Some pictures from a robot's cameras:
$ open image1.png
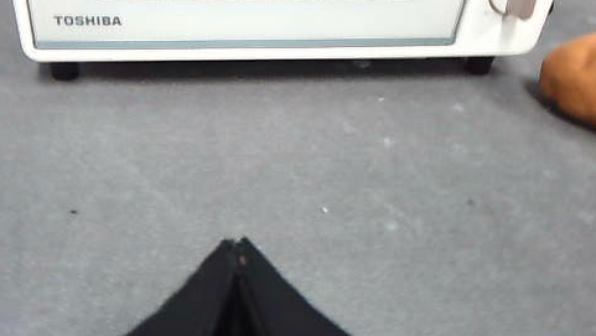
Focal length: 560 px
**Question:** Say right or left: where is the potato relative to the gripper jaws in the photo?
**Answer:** right

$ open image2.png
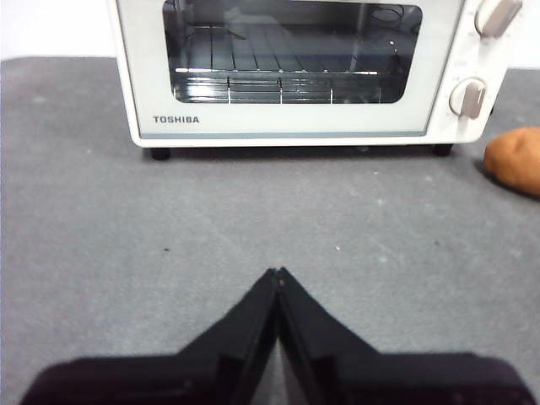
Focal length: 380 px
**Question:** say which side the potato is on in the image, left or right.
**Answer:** right

